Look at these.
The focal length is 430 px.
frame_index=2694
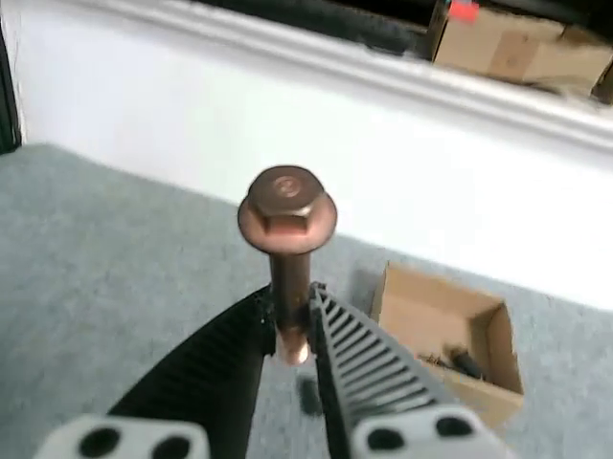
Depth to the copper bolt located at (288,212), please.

The distance from the camera to the copper bolt located at (288,212) is 8.8 cm.

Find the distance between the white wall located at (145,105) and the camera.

Measured from the camera, the white wall located at (145,105) is 58.5 cm away.

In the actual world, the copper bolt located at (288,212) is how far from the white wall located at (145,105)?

The direct distance between the copper bolt located at (288,212) and the white wall located at (145,105) works out to 56.6 cm.

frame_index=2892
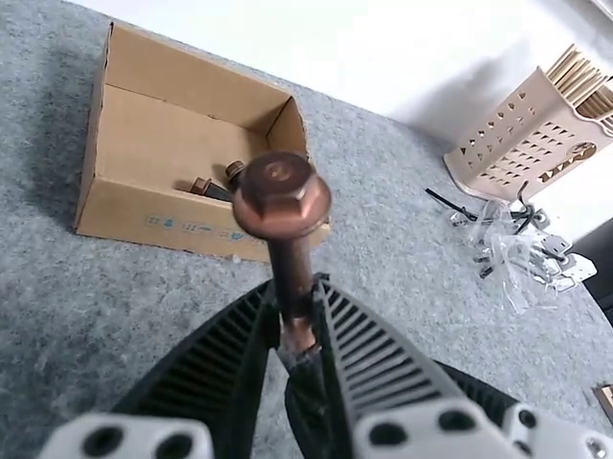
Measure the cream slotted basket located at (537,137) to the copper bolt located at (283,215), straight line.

The cream slotted basket located at (537,137) and the copper bolt located at (283,215) are 52.5 cm apart.

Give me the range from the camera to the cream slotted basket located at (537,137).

The cream slotted basket located at (537,137) lies at roughly 52.4 cm from the camera.

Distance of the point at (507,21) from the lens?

The camera is separated from the point at (507,21) by 52.6 cm.

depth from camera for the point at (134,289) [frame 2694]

The distance from the camera to the point at (134,289) is 47.6 cm.

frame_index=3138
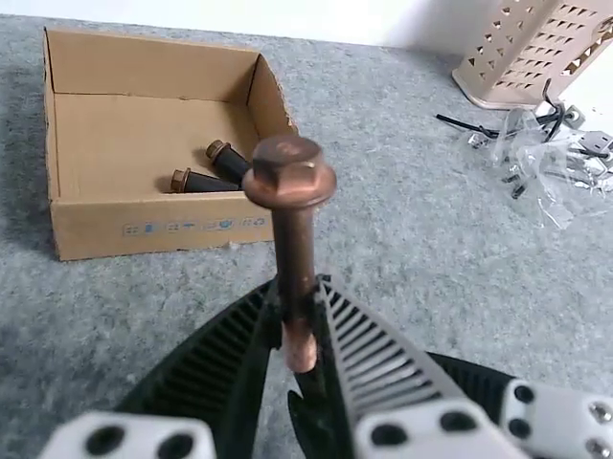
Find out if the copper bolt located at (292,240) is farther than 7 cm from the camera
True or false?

true

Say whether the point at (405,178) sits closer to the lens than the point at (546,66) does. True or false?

true

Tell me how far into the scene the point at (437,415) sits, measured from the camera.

From the viewpoint of this photo, the point at (437,415) is 7.3 cm away.

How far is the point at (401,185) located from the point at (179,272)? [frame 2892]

The 3D distance between the point at (401,185) and the point at (179,272) comes to 26.8 cm.

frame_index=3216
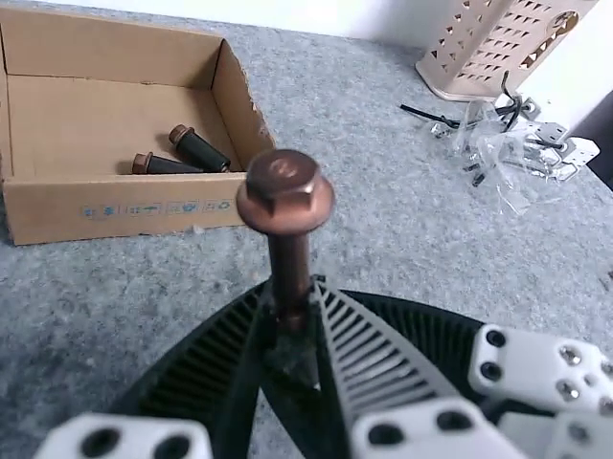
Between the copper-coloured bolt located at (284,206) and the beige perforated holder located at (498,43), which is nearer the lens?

Of the beige perforated holder located at (498,43) and the copper-coloured bolt located at (284,206), the lower depth value goes to the copper-coloured bolt.

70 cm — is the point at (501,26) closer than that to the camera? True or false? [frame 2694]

true

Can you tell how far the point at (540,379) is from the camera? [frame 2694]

Measured from the camera, the point at (540,379) is 49.9 cm away.

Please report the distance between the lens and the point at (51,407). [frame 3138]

Seen from the camera, the point at (51,407) lies at a depth of 19.6 cm.

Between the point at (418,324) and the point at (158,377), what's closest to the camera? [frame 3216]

In the depth comparison of the point at (418,324) and the point at (158,377), the closer one is the point at (158,377).

